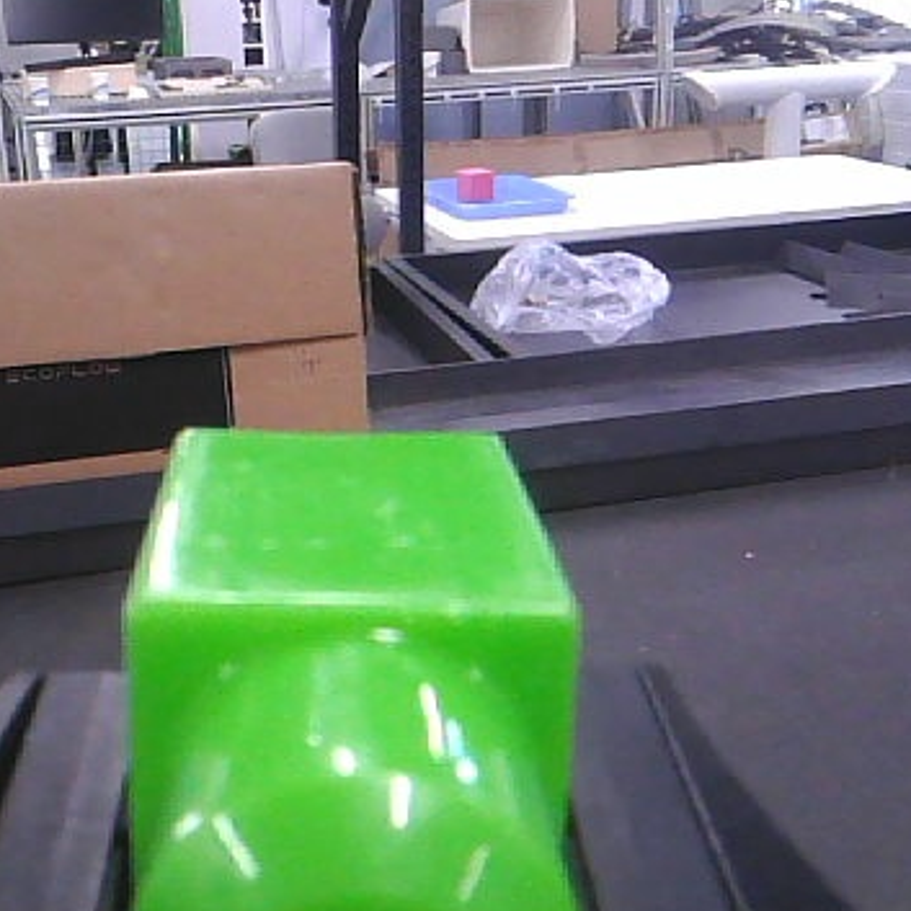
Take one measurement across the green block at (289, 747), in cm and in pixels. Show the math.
Actual size ≈ 3.0 cm
Opposite edges: (130, 747), (571, 747)
Size in pixels = 571 − 130 = 441 px
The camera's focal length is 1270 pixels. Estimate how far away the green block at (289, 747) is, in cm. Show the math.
Distance from the camera = focal length × actual size ÷ size in pixels = 1270 × 3.0 ÷ 441 = 8.6 cm
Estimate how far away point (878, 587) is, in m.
0.872
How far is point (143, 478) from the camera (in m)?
0.903
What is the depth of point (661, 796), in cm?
9.1
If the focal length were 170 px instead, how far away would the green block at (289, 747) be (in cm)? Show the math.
Distance from the camera = focal length × actual size ÷ size in pixels = 170 × 3.0 ÷ 441 = 1.2 cm
